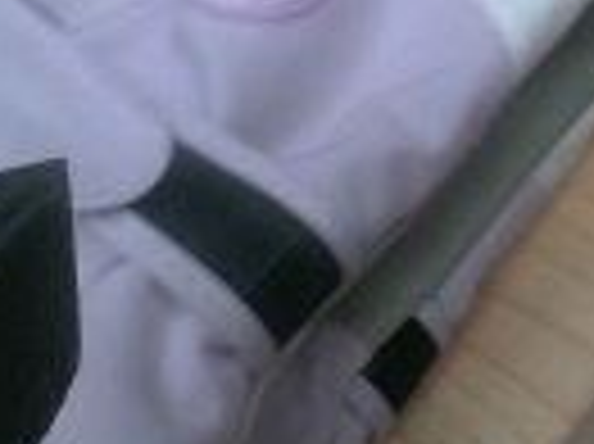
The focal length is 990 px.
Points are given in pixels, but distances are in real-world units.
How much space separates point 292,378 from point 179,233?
0.039 m

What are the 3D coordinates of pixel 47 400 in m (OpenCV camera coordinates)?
(-0.022, 0.016, 0.090)

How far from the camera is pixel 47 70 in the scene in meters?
0.163

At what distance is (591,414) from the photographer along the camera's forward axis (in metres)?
0.192

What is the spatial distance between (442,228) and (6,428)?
0.122 meters

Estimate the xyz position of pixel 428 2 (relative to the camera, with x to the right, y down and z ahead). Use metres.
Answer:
(0.023, -0.039, 0.171)

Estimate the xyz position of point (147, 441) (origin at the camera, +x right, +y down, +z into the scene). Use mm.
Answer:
(-20, 29, 135)

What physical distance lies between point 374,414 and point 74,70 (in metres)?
0.079

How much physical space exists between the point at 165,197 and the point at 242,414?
3.4 centimetres

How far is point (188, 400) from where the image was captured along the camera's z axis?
139 millimetres

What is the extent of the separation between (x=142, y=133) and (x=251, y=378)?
0.136 ft

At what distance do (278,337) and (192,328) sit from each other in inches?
0.50

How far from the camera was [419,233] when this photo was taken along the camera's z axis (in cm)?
19.1

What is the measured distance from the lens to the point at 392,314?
181mm

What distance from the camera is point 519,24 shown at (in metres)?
0.168

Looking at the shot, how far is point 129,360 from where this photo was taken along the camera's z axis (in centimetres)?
13.9

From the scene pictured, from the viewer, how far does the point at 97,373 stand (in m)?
0.138

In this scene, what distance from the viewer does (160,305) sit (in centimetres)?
14.2
